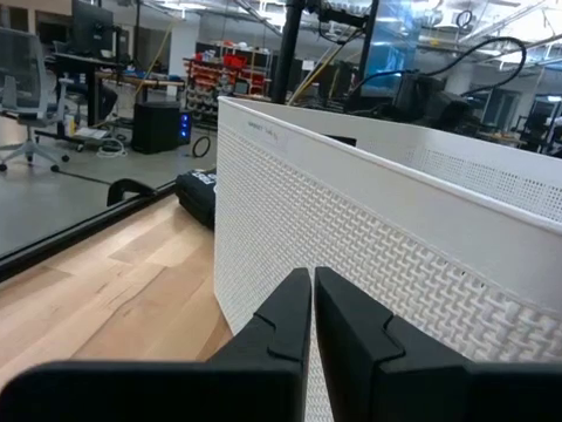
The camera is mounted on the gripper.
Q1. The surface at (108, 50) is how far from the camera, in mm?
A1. 4427 mm

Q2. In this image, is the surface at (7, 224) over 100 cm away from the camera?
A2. yes

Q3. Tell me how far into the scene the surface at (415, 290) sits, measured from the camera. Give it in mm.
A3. 142 mm

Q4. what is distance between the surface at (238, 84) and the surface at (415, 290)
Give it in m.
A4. 5.200 m

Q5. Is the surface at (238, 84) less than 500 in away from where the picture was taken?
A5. yes

